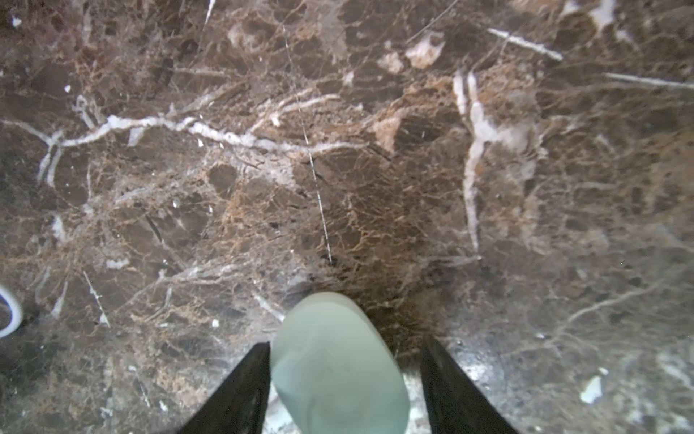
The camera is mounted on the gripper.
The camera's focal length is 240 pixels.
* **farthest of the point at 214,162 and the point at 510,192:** the point at 214,162
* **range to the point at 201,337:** 13 cm
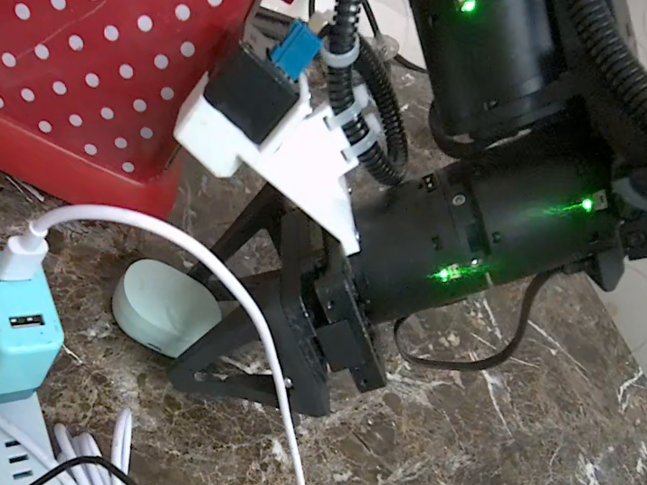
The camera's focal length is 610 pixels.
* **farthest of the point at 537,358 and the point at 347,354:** the point at 537,358
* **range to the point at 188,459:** 30 cm
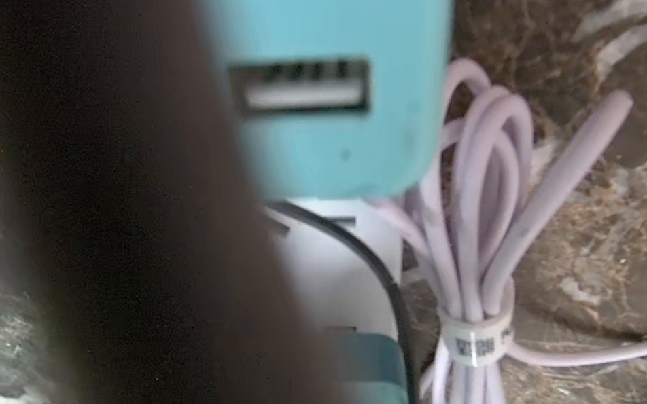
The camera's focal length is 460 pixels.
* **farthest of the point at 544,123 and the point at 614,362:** the point at 614,362
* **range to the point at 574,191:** 13 cm
